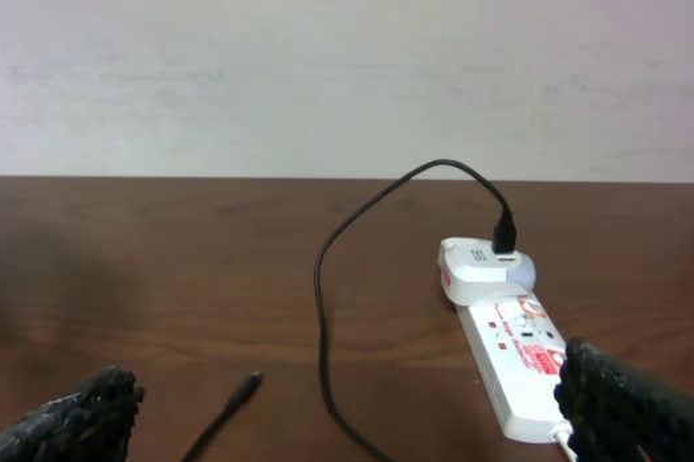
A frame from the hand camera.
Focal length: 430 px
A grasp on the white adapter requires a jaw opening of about 5.9 cm.
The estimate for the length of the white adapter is 15.3 cm.
